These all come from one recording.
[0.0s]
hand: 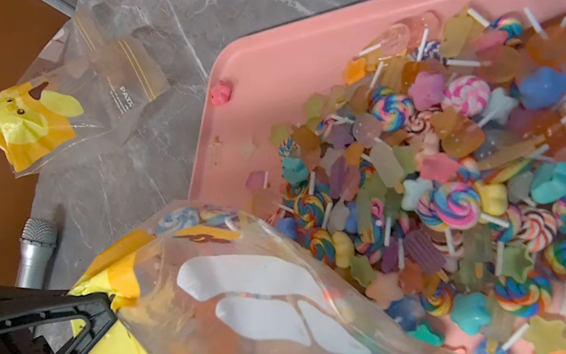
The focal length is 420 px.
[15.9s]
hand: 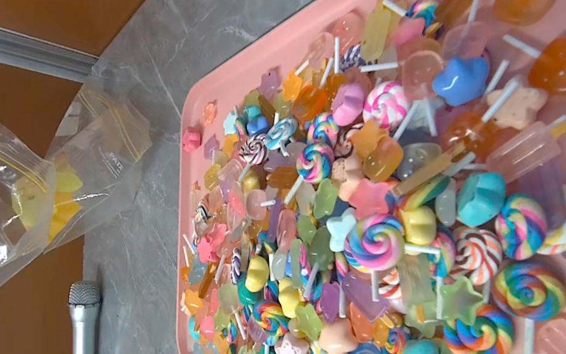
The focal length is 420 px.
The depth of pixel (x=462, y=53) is 22.4 centimeters.
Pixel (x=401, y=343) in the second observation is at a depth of 22.5 centimeters.
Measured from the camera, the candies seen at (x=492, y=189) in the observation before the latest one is 25.3 centimeters away.
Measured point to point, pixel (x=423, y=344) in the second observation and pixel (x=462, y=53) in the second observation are 13.6 centimeters apart.
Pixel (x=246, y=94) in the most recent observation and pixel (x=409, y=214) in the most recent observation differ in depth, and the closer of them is pixel (x=409, y=214) in the most recent observation.
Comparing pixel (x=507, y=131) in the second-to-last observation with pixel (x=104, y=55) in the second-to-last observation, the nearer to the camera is pixel (x=507, y=131) in the second-to-last observation.
